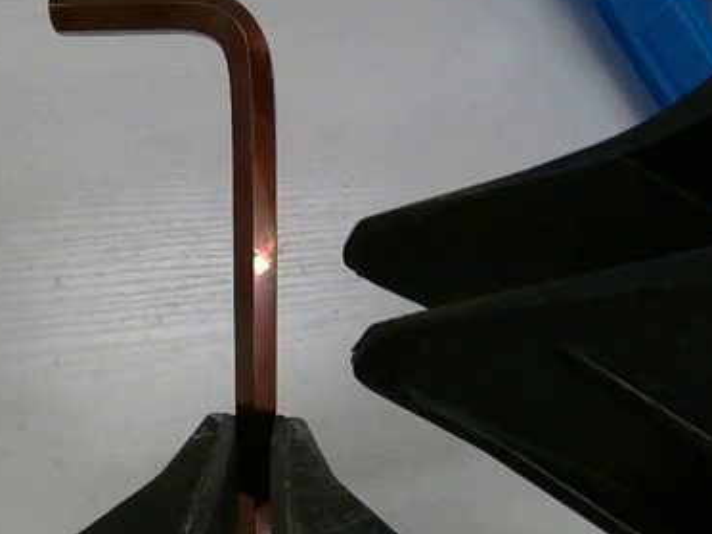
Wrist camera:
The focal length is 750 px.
**Question:** Along the viewing direction, how far away is the surface at column 632, row 79, in inches? Answer in a sentence.
**Answer:** The depth is 18.7 in.

**Question:** Along the viewing direction, how far away is the surface at column 215, row 201, in inches? Answer in a sentence.
**Answer:** The depth is 13.4 in.

**Question:** Along the viewing direction, how far away is the surface at column 504, row 157, in inches? Answer in a sentence.
**Answer:** The depth is 16.4 in.

**Question:** Along the viewing direction, how far away is the surface at column 565, row 311, in inches? Answer in a sentence.
**Answer:** The depth is 5.1 in.

**Question:** Along the viewing direction, how far away is the surface at column 215, row 211, in inches? Answer in a sentence.
**Answer:** The depth is 13.3 in.

**Question:** Along the viewing direction, how far away is the surface at column 286, row 531, in inches? Answer in a sentence.
**Answer:** The depth is 3.3 in.

**Question:** What distance separates the surface at column 668, row 466 from the camera, in inches? Tell me briefly.
**Answer:** Around 5.5 in.

**Question:** How far is the surface at column 215, row 211 from the surface at column 504, row 157, in inches? Tell me briefly.
**Answer:** ~6.5 in

